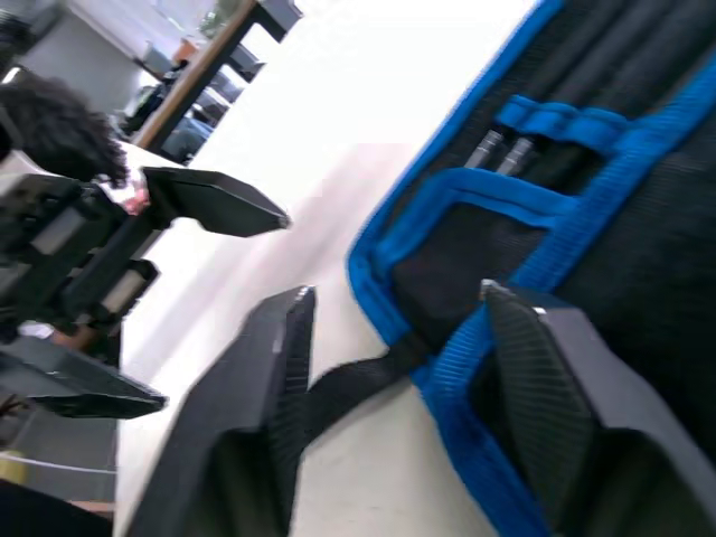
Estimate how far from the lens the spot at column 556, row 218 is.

I'd estimate 11 cm.

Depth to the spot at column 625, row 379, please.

The spot at column 625, row 379 sits about 6 cm away.

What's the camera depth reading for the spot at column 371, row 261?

Somewhere near 17 cm.

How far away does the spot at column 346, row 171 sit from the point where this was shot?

Its depth is about 26 cm.

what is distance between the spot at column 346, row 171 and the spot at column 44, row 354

~17 cm

